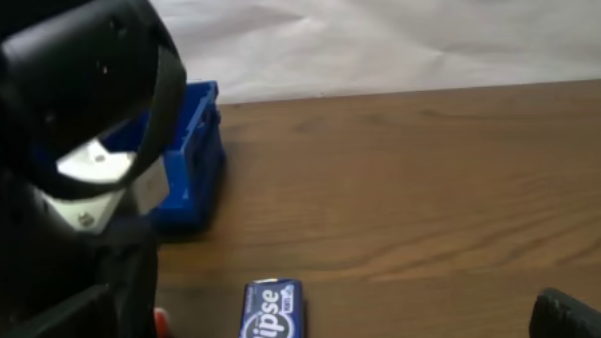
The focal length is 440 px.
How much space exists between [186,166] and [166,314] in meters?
0.111

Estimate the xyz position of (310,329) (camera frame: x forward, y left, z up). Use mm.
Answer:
(296, -7, -107)

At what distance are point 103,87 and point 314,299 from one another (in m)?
0.222

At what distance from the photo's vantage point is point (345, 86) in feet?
2.007

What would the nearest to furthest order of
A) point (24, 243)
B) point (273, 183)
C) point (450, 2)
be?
1. point (24, 243)
2. point (273, 183)
3. point (450, 2)

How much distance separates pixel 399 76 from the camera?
0.604 m

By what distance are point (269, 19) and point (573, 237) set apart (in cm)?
41.9

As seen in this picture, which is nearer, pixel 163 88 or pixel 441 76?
pixel 163 88

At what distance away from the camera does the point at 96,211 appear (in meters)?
0.231

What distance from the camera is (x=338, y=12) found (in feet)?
1.812

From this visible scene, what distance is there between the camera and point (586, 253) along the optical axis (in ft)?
1.077

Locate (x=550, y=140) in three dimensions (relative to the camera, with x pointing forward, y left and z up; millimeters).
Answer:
(475, -283, 31)

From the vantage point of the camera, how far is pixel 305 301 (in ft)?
1.041

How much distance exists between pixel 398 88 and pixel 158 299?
429 mm

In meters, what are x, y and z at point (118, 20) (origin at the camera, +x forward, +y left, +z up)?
(0.148, 0.061, 0.050)

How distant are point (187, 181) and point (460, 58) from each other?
423mm

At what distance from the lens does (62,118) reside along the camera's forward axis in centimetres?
14.3

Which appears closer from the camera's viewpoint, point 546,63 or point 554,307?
point 554,307

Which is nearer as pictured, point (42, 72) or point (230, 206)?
point (42, 72)

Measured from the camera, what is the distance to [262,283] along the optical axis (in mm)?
302

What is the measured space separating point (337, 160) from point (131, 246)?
28.8 centimetres

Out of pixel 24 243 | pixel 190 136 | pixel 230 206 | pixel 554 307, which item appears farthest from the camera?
pixel 230 206

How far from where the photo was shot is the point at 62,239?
19.4cm
